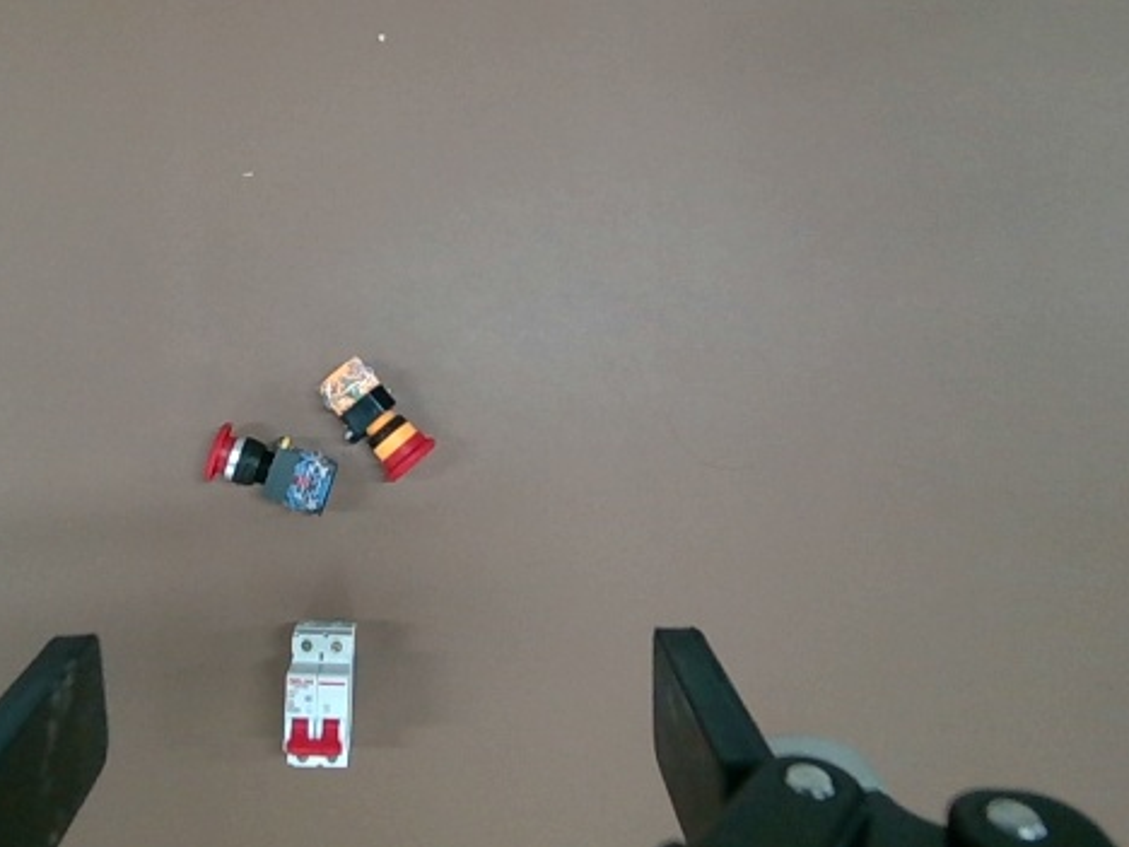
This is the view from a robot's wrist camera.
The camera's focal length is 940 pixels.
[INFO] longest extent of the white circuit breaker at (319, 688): 8.0cm
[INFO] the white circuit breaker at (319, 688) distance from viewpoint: 52.8cm
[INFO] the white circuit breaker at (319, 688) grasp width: 3.7cm
